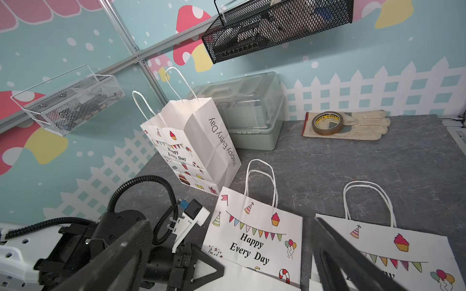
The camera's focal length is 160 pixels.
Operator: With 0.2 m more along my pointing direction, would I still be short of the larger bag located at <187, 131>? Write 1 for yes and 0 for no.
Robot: 1
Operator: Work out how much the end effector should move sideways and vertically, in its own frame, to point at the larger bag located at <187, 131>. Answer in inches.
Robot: left by 4.2 in, then down by 2.8 in
